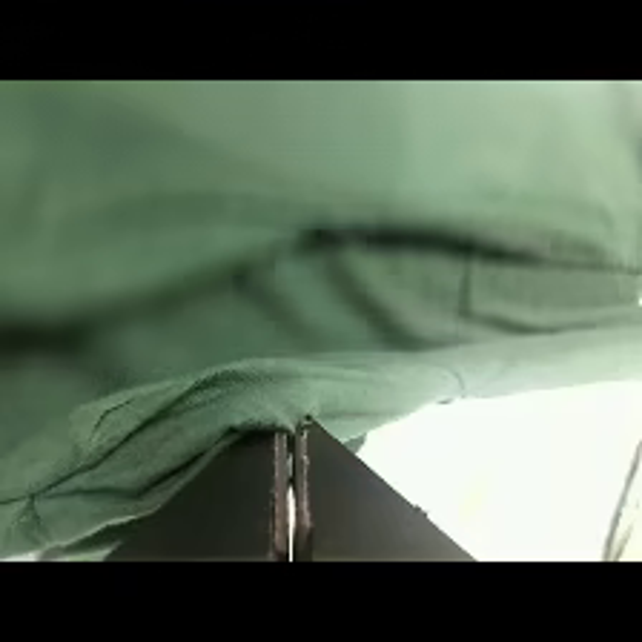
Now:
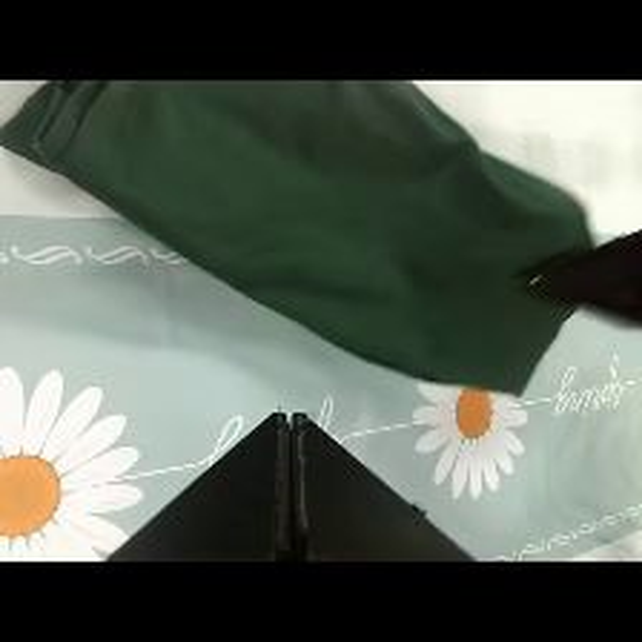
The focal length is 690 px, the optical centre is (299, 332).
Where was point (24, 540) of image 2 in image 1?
out of view
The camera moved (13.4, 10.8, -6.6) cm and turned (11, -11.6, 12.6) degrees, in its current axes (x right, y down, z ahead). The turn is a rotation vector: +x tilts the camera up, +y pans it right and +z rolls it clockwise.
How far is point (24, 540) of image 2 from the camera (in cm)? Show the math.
Match in image 1: out of view, so can't triangulate
Depth by eye ≈ 32.4 cm
